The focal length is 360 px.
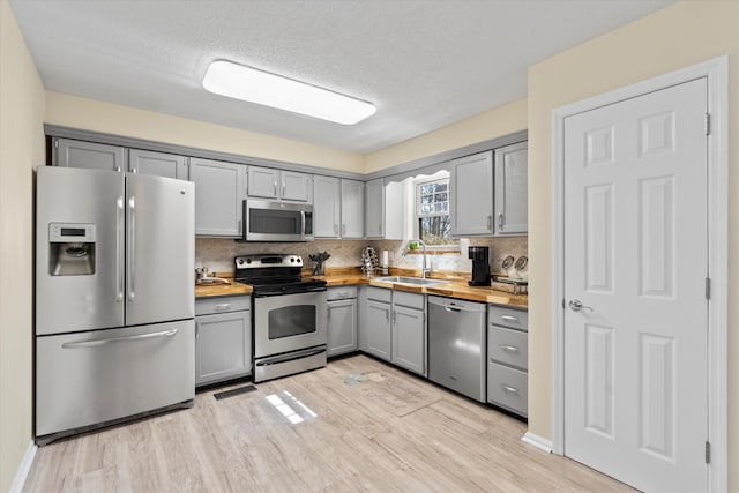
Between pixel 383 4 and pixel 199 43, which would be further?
pixel 199 43

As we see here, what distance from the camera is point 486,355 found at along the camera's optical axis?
283cm

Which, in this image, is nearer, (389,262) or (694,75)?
(694,75)

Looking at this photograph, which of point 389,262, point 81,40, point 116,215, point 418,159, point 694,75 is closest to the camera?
point 694,75

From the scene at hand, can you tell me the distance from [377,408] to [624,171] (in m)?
2.33

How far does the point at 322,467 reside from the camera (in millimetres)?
2109

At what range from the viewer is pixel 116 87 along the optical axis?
270cm

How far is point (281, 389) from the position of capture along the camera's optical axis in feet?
10.6

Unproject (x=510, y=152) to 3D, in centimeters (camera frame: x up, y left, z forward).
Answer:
(75, -114, 290)

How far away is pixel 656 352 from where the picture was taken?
185 cm

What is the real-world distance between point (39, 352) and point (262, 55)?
239 centimetres

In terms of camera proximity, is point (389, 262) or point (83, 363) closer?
point (83, 363)

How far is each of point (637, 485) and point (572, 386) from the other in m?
0.54

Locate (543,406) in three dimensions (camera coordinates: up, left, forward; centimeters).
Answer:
(-104, -112, 233)

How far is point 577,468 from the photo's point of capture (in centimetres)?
209

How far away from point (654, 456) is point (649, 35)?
217 centimetres

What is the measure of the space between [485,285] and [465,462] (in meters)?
1.57

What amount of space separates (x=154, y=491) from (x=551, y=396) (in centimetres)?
235

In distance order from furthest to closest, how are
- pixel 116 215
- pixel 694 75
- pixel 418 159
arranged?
1. pixel 418 159
2. pixel 116 215
3. pixel 694 75

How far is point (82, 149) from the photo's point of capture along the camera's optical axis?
2854mm

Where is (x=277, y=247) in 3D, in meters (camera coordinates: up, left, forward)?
(-0.01, 1.09, 4.25)

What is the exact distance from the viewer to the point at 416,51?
2.23 metres

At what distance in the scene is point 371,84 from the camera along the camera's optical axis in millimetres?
2676
